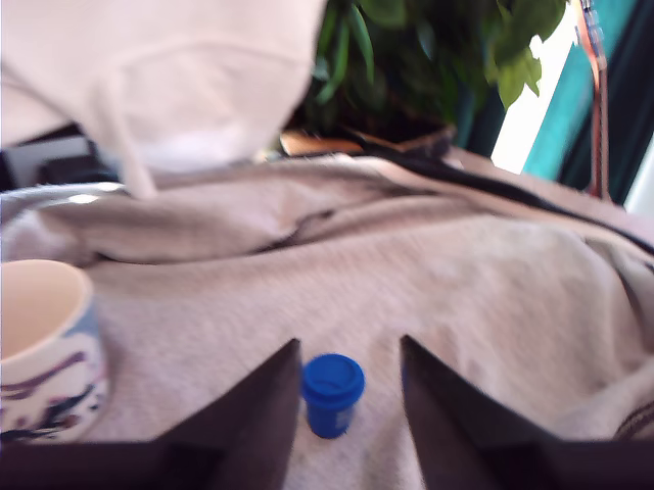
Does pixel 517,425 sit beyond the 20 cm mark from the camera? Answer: no
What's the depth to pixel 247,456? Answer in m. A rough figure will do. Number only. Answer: 0.09
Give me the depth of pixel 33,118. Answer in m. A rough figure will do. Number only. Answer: 0.36
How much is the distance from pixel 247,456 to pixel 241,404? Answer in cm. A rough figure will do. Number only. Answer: 1
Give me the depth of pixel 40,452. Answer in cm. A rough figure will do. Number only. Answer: 6
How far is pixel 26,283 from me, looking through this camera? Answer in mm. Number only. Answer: 284
